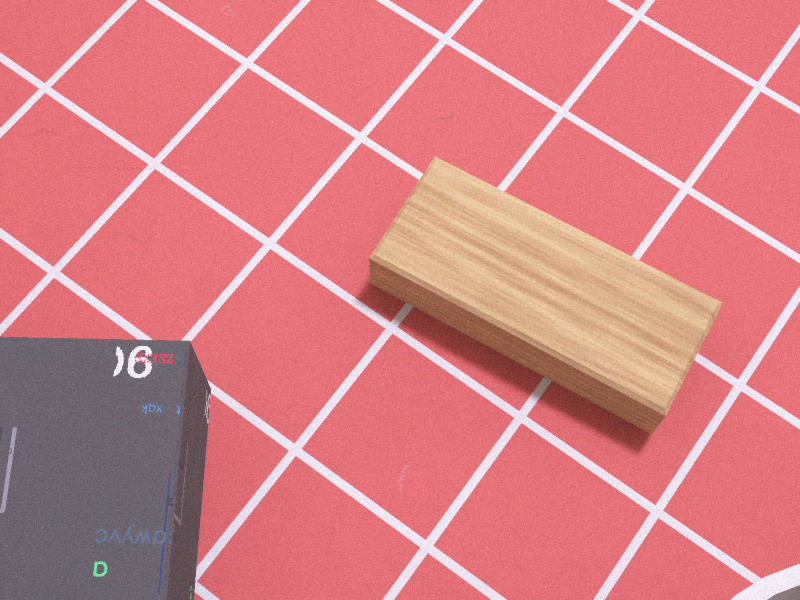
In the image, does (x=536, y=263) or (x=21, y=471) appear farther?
(x=536, y=263)

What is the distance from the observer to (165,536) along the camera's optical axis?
253mm

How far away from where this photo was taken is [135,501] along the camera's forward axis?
0.26m

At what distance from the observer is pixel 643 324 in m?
0.29

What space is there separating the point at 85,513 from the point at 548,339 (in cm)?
11.6

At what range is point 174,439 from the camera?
0.26 meters

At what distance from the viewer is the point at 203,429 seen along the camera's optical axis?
0.960ft

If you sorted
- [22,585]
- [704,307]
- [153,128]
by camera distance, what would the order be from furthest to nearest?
[153,128], [704,307], [22,585]

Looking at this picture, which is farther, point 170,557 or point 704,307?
point 704,307

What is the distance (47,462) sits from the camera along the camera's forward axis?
258 mm

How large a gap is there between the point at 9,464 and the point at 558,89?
0.18m

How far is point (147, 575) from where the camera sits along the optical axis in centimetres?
25.0

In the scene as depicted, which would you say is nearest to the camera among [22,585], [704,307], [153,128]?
[22,585]

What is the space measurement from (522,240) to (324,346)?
58mm

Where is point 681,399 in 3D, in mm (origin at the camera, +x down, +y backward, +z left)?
(26, -305, -72)

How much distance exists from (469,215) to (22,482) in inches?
4.96

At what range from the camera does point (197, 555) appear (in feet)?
0.94

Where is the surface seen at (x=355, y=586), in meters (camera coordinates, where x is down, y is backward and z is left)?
(0.069, -0.286, 0.011)

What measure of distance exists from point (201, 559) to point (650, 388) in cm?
11.6

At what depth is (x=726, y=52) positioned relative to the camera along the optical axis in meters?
0.34

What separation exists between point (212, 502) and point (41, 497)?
0.05 meters

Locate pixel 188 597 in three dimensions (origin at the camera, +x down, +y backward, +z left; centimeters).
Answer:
(6.9, -27.6, 4.9)
